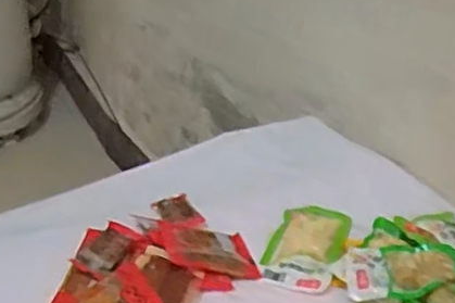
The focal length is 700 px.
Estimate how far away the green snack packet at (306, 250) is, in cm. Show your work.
Edge pixels: (321, 207), (290, 288)
Real size ≈ 9.8 cm
Apparent size = √((321 - 290)² + (288 - 207)²) = 87 px
Distance from the camera = focal length × real size / apparent size = 700 × 9.8 / 87 = 78.9 cm
